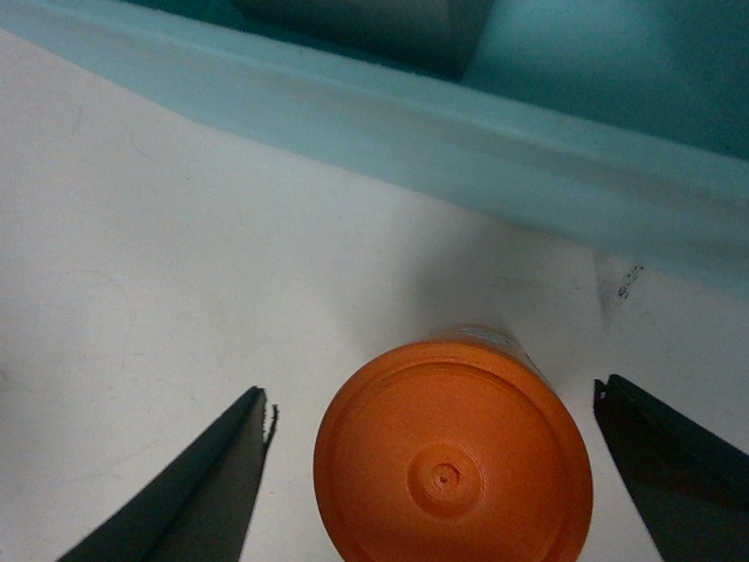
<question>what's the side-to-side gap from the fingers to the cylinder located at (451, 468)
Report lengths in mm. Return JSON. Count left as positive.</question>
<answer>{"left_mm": -5}</answer>
